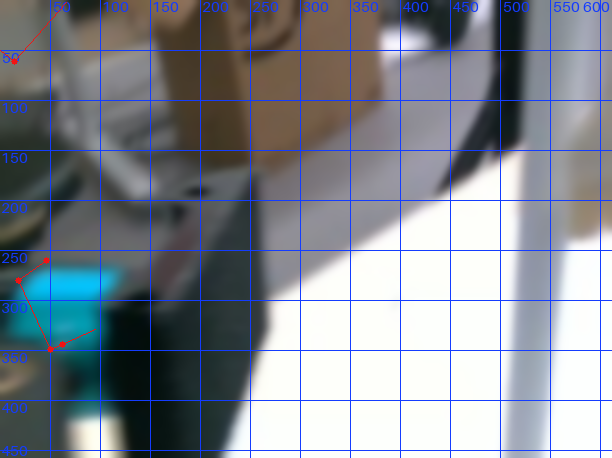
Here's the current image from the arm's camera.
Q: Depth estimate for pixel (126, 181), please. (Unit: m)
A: 1.97 metres
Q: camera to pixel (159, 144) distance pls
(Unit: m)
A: 2.25 metres
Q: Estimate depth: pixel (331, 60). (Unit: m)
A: 2.07 metres
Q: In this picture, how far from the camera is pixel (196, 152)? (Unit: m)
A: 2.12 metres
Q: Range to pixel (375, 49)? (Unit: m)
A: 2.20 metres
